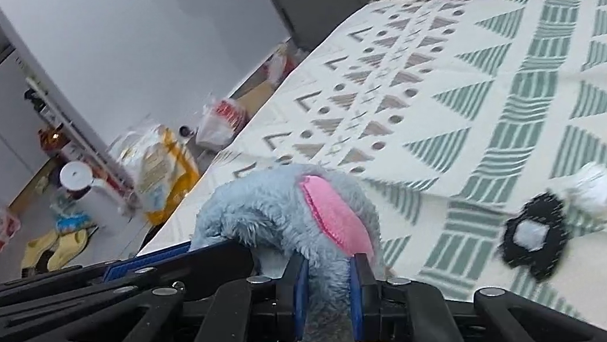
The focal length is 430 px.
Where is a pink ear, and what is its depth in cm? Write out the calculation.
Pixel: (339, 223)
Edge pixels: (302, 178), (364, 252)
Apparent span = √((364 − 302)² + (252 − 178)²) = 97 px
Actual span ≈ 3.4 cm
Distance from the camera = focal length × actual span ÷ apparent span = 430 × 3.4 ÷ 97 = 15.1 cm
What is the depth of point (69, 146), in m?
1.63
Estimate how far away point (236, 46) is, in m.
1.66
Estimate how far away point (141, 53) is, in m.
1.37
